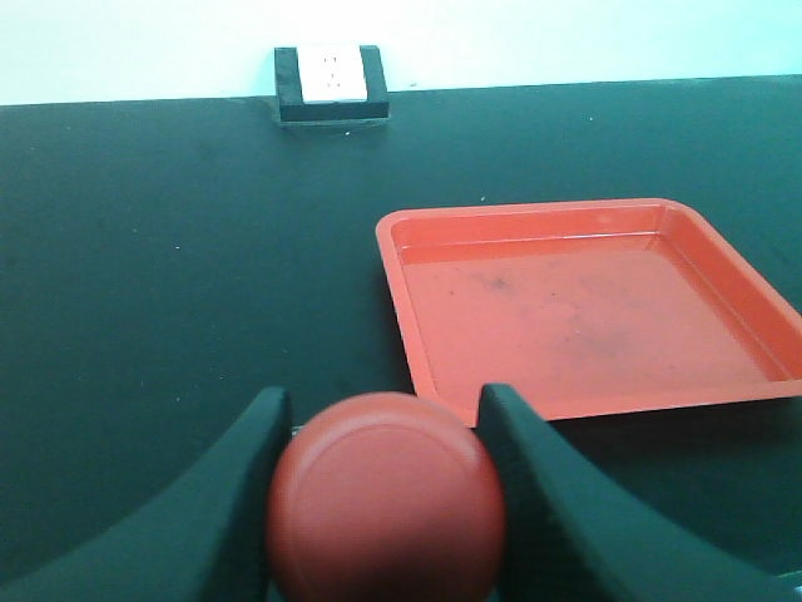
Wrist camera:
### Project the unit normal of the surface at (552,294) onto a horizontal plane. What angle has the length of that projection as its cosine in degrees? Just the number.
89

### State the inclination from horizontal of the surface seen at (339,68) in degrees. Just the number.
31

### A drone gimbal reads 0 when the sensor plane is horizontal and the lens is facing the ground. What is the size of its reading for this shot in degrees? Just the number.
49

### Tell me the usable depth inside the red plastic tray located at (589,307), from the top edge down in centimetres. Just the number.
3

